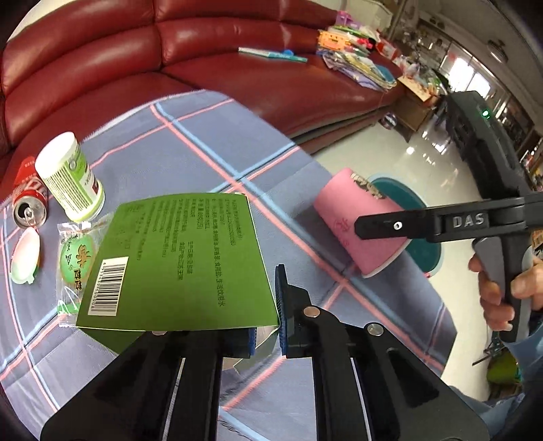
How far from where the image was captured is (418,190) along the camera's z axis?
3.838ft

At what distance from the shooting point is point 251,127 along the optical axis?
287 mm

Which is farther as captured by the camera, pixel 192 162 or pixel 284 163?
pixel 284 163

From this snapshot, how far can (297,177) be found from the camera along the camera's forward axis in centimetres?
24.8

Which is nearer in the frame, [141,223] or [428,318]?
[141,223]

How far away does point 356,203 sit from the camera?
0.517ft

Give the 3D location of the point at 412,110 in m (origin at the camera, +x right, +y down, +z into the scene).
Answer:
(1.297, -0.980, 1.312)

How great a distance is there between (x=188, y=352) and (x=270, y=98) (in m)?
0.593

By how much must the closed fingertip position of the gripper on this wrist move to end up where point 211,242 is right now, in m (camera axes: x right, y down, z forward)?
(-0.027, -0.024, -0.026)

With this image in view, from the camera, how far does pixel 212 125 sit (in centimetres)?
27.7

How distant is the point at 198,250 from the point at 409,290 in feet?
0.766

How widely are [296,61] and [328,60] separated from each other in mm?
274

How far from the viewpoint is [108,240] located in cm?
9.6

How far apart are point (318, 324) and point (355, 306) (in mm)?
132

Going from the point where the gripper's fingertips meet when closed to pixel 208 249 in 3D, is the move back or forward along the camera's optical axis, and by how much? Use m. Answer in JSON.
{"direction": "back", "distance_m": 0.030}

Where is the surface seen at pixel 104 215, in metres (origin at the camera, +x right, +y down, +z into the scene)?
(-0.169, -0.006, 0.173)

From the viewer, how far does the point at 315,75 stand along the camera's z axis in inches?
27.19

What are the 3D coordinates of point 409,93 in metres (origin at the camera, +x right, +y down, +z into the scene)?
(1.222, -1.082, 1.211)

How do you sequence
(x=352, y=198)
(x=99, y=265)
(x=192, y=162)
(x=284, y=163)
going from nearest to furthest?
(x=99, y=265), (x=352, y=198), (x=192, y=162), (x=284, y=163)

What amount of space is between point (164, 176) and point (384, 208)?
0.735 feet

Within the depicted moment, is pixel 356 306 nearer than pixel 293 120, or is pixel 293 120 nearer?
pixel 356 306

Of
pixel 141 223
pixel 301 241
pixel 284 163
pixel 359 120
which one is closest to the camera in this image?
pixel 141 223

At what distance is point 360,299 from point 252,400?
0.447ft

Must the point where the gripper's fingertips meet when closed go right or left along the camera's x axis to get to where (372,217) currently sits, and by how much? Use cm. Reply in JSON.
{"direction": "right", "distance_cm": 8.0}

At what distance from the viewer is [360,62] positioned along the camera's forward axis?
76.3 centimetres

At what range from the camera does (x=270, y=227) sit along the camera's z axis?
0.205 metres

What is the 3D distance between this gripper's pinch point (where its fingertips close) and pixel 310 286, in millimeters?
69
